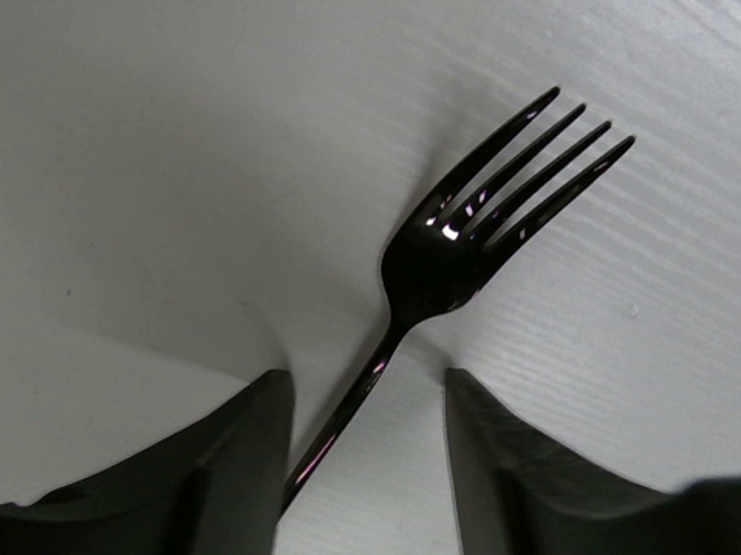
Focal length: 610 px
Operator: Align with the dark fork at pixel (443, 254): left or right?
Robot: Confirmed: right.
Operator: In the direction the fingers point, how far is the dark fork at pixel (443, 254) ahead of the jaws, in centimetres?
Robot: 1.1cm or so.
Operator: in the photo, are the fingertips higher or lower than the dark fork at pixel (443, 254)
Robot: The fingertips are lower in the photo.
